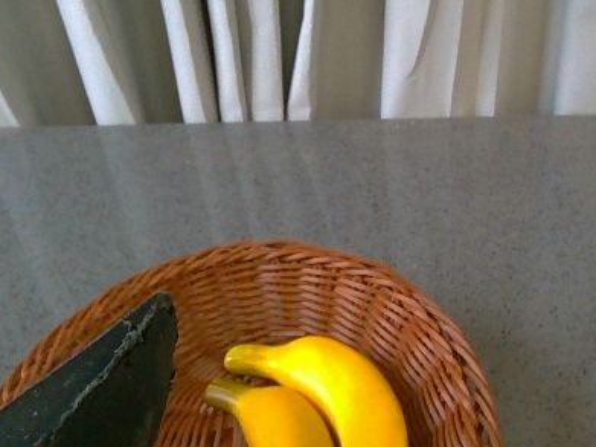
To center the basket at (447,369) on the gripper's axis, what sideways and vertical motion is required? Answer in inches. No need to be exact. 1 in right, 6 in down
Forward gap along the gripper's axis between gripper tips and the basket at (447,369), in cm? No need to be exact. 14 cm
